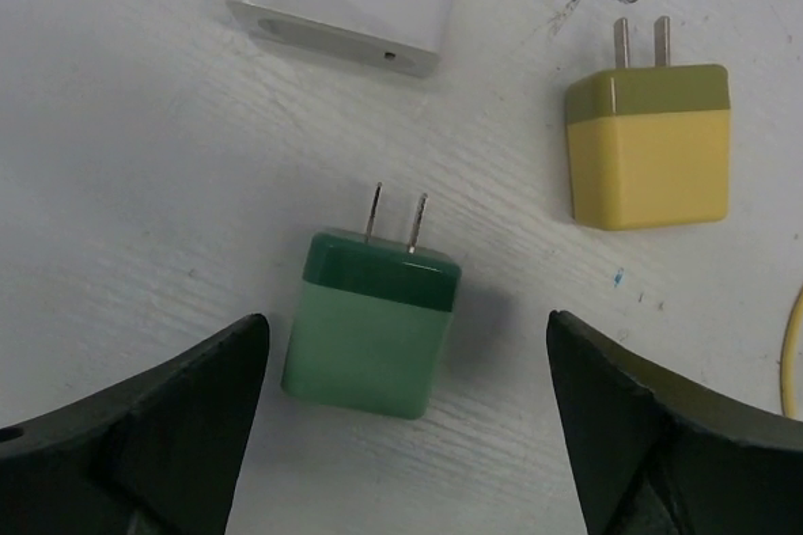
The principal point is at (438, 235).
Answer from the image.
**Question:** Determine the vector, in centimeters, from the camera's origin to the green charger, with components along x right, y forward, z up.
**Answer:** (-1.6, 13.5, -1.7)

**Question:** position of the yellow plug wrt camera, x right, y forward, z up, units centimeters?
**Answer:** (5.7, 14.3, 2.9)

